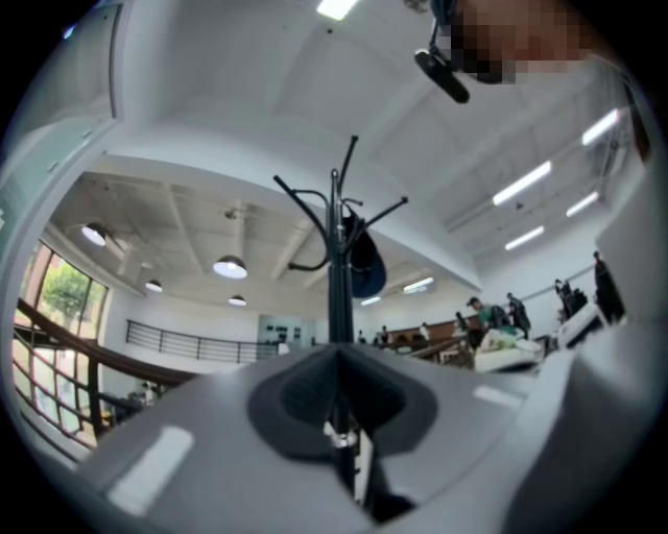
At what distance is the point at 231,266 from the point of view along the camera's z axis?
2072mm

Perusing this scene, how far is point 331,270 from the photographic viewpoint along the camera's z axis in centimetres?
34.2

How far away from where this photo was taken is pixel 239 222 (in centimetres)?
277.2

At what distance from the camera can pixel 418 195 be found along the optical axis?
2797mm

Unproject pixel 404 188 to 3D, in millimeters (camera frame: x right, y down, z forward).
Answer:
(1300, -1487, 2635)

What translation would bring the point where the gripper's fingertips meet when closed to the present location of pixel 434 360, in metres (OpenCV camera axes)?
(1.070, 0.962, 1.280)

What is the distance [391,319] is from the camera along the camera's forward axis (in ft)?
19.890

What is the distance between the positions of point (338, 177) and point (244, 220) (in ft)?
9.513

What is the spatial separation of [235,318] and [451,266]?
624.3 centimetres

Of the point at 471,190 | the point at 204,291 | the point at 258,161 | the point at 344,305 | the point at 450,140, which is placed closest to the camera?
the point at 344,305

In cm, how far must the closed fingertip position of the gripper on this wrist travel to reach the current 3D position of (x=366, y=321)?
720.5

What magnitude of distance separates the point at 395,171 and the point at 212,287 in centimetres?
618.8

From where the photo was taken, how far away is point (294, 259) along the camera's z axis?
15.267ft

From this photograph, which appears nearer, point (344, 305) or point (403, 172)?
point (344, 305)

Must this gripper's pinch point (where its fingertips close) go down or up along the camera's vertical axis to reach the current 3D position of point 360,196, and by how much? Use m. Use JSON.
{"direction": "up", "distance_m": 0.833}

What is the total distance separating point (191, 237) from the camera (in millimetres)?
3113

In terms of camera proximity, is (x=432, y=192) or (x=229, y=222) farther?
(x=229, y=222)

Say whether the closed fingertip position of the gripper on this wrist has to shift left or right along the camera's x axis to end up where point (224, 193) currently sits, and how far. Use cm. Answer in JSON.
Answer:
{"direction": "left", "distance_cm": 81.9}

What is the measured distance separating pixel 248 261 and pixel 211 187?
4.173 meters

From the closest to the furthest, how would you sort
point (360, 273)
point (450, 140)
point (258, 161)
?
point (360, 273) < point (258, 161) < point (450, 140)

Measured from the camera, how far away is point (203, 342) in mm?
3843

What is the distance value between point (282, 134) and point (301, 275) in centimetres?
463.8

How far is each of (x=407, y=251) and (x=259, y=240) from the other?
3561 millimetres

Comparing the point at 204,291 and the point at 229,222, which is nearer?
the point at 229,222

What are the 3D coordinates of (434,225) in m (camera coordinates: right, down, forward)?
(2.018, -0.841, 2.828)

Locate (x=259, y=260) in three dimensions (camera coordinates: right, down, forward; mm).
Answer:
(-2379, -216, 4644)

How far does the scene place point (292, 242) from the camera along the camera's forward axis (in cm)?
396.2
